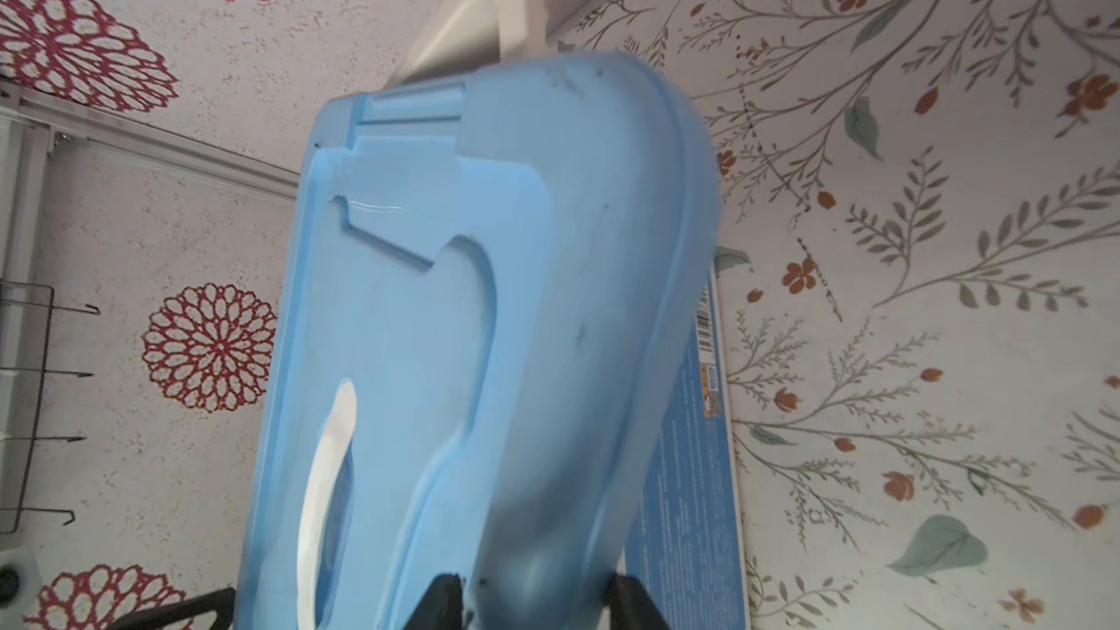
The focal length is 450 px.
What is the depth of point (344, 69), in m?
0.481
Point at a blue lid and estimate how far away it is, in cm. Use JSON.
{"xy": [510, 198], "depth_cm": 10.6}
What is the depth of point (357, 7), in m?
0.407
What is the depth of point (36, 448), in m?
0.507
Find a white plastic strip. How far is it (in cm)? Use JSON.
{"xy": [338, 431], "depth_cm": 18.7}
